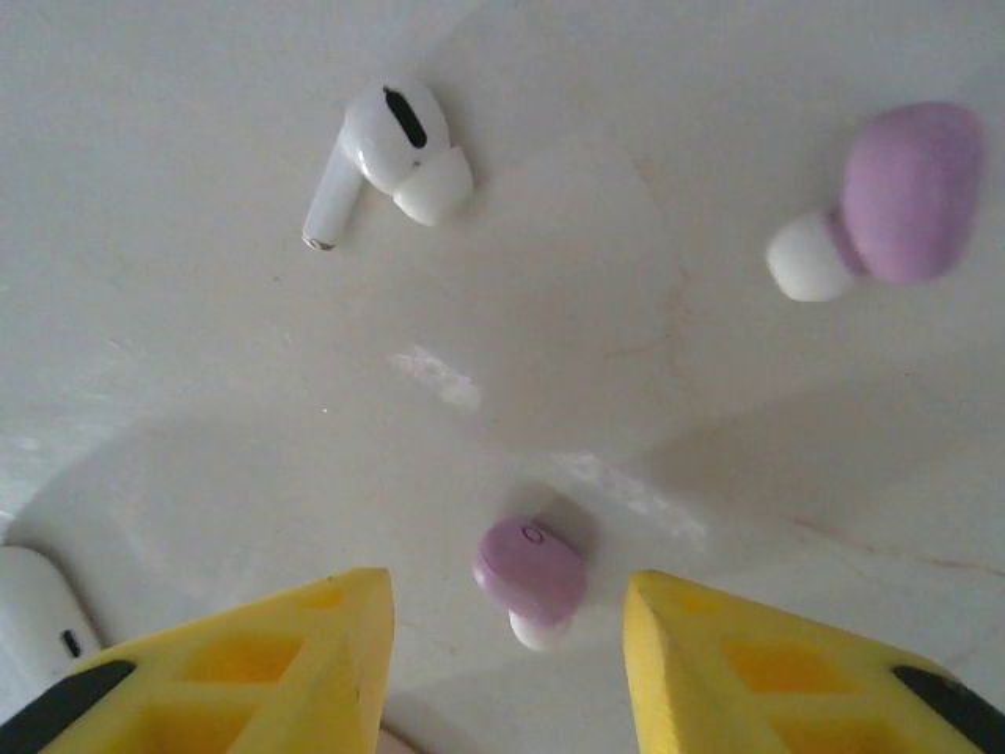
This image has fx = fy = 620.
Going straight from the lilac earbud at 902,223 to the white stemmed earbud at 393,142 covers 7 cm.
